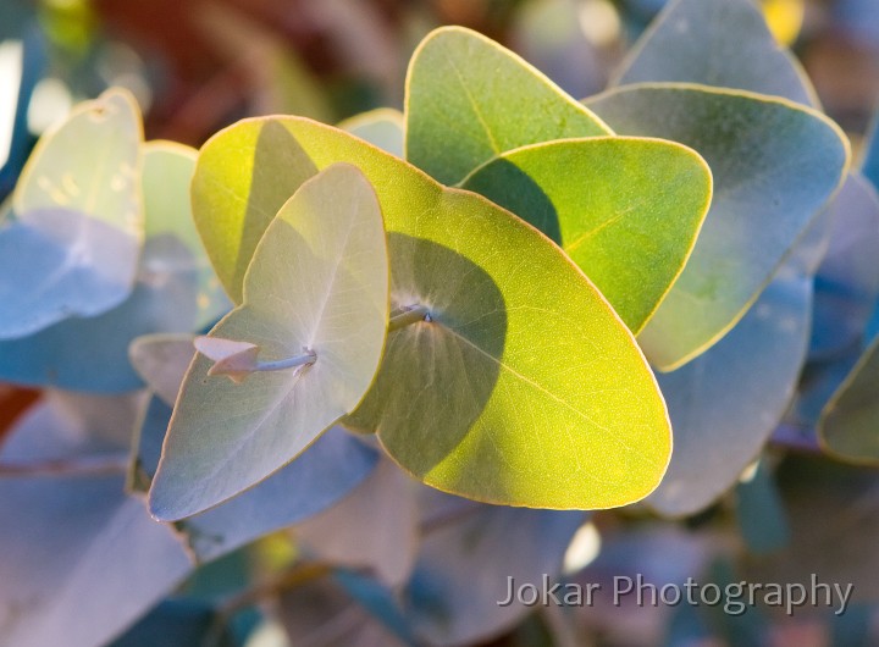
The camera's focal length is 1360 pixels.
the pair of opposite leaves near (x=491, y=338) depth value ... 23.8 cm
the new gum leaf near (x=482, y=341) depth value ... 23.9 cm
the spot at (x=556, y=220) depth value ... 24.7 cm
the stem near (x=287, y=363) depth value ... 22.5 cm
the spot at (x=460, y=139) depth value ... 26.3 cm
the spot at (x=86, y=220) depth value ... 31.5 cm
